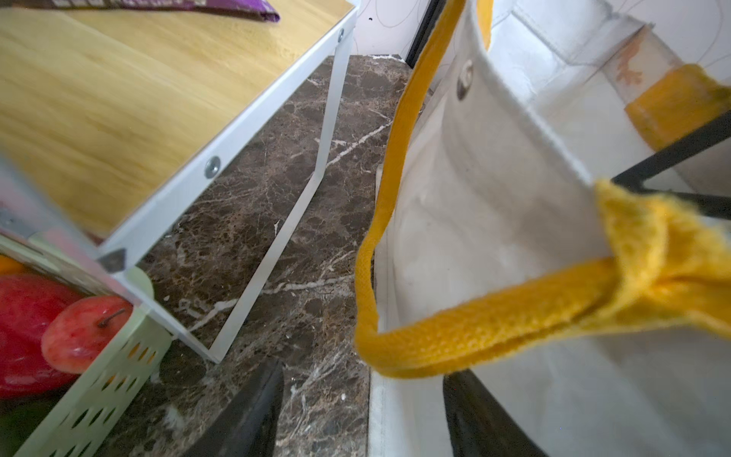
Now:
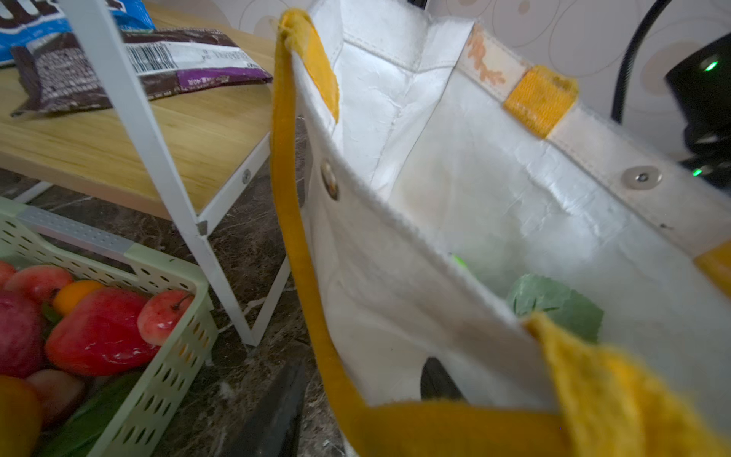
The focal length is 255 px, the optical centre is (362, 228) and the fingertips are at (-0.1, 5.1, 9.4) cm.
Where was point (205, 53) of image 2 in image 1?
out of view
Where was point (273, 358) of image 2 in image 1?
[239, 379]
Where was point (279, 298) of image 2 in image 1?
[254, 302]
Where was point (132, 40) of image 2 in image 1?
out of view
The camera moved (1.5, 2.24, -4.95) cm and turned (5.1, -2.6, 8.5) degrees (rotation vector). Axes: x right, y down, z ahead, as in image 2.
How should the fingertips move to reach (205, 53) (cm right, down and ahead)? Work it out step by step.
Match in image 1: out of view, so can't triangulate
Estimated depth ~ 16.1 cm
Right of the camera ~ -9.9 cm
Down from the camera ~ -10.3 cm
Offset = (right, down, depth) - fingertips = (-9.9, -10.3, 16.1) - (-0.1, 5.1, 9.4) = (-9.8, -15.4, 6.7) cm
Between the fingers? no
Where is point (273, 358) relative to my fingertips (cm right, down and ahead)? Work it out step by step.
Match in image 1: (239, 379)
Lens distortion: small
Without the rotation = (239, 379) rotated by (-5.1, 2.6, -8.5) degrees = (272, 425)
Disparity in y = 425 - 358 = 67 px
Pixels from centre = 425 - 228 = 197 px
Depth = (focal length * move down - pixels from centre * move ahead) / disparity = (255 * 2.24 - 197 * (-4.95)) / 67 = (571.2 - (-975.15)) / 67 = 1546.35 / 67 = 23.1 cm
Right of the camera ~ -8.0 cm
Down from the camera ~ 11.0 cm
Offset = (right, down, depth) - fingertips = (-8.0, 11.0, 23.1) - (-0.1, 5.1, 9.4) = (-7.9, 5.9, 13.7) cm
Between the fingers? no
